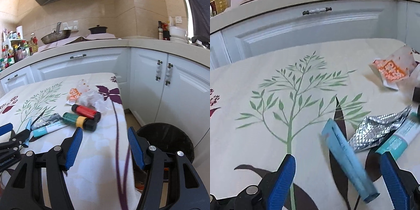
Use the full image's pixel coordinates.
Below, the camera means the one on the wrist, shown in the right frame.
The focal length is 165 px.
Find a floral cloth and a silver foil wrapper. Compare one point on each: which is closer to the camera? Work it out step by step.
Floral cloth: pixel (233, 123), depth ≈ 20.3 cm
Silver foil wrapper: pixel (378, 127), depth ≈ 16.0 cm
Comparison: 16.0 < 20.3
Answer: silver foil wrapper
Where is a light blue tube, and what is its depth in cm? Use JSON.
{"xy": [349, 161], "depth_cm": 13.2}
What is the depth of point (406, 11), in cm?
63.0
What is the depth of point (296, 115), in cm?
20.3
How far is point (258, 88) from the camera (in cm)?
26.8
